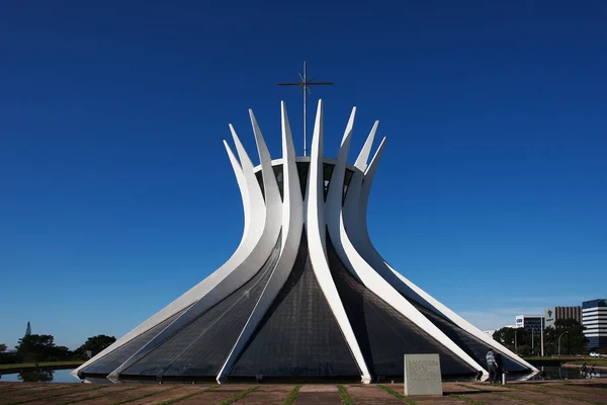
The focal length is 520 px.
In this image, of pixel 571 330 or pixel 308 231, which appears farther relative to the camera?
pixel 571 330

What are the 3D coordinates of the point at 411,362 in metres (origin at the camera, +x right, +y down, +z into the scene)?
(2.88, 4.29, 14.02)

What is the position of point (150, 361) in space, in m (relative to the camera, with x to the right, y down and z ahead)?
(-6.46, 6.72, 22.11)

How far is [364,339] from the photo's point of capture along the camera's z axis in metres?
22.3

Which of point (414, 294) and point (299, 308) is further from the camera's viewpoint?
point (414, 294)

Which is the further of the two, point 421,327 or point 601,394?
point 421,327

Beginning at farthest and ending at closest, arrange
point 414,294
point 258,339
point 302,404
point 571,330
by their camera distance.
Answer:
point 571,330
point 414,294
point 258,339
point 302,404

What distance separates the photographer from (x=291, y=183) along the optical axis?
97.9 ft

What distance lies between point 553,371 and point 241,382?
19535 millimetres

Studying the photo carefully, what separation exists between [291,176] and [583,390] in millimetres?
18588

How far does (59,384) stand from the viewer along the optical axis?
1708cm

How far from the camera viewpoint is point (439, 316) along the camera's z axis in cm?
2764

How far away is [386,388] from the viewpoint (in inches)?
612

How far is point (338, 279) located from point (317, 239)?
2.71 m

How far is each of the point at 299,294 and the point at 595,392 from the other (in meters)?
14.2

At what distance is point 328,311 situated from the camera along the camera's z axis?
24.5 m

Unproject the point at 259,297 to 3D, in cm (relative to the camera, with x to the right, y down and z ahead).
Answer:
(-217, 466, 2584)

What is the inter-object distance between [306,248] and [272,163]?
215 inches

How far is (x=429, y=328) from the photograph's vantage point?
77.7 ft

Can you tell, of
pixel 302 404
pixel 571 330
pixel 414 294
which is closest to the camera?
pixel 302 404

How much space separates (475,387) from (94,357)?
18084mm

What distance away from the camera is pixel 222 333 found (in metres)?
23.0

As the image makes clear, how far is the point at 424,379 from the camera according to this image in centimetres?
1387
